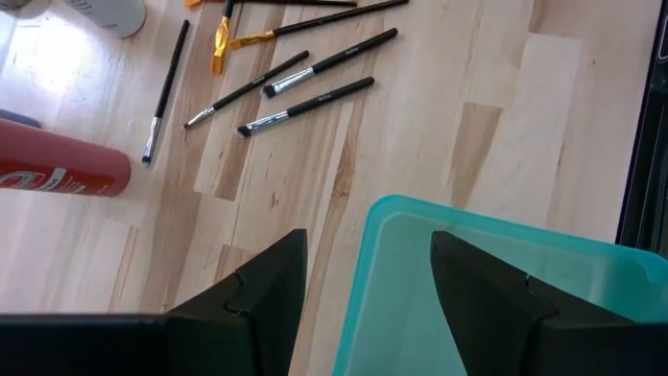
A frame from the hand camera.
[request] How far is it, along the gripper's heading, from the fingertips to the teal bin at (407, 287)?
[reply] 142 millimeters
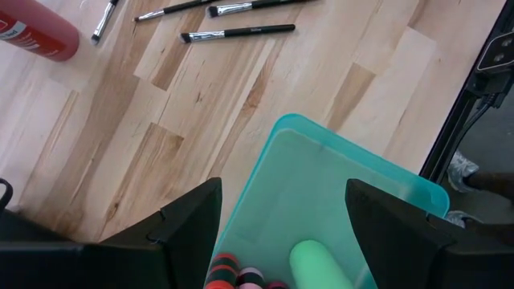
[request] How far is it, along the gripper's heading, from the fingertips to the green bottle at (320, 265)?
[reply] 101 millimeters
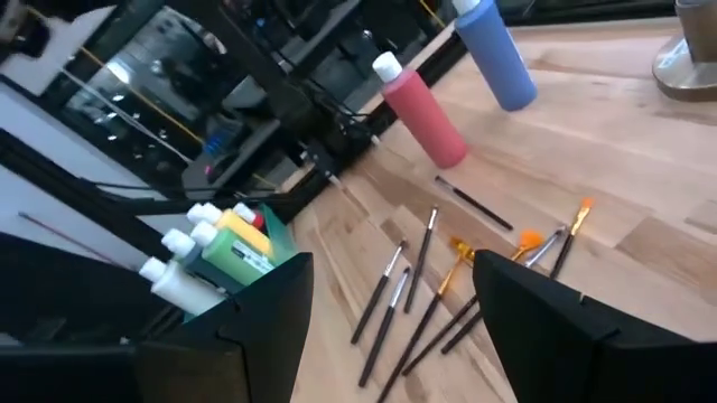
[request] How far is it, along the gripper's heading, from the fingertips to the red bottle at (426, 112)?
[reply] 354 millimeters
